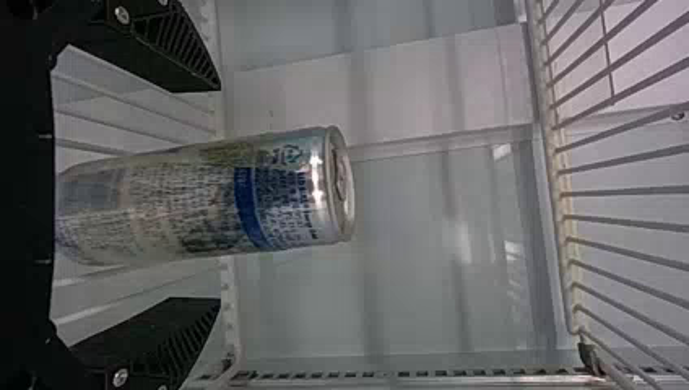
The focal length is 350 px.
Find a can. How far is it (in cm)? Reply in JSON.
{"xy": [247, 195], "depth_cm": 13.9}
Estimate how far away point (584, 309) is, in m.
0.252
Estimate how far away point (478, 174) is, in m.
0.301
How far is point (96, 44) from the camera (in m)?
0.118
